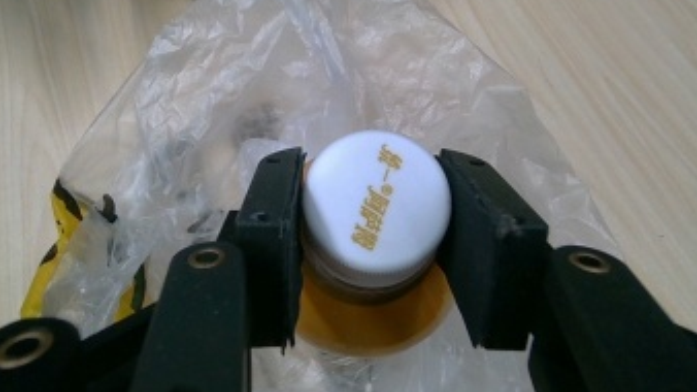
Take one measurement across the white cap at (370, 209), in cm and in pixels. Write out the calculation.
Physical size ≈ 2.5 cm
Opposite edges: (304, 209), (450, 209)
Size in pixels = 450 − 304 = 146 px
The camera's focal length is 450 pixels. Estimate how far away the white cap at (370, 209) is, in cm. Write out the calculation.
Distance = focal length × physical size ÷ size in pixels = 450 × 2.5 ÷ 146 = 7.7 cm
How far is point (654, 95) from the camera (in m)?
0.29
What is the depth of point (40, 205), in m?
0.26
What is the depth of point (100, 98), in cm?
28.7
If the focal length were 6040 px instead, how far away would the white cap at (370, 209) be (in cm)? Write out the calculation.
Distance = focal length × physical size ÷ size in pixels = 6040 × 2.5 ÷ 146 = 103.4 cm
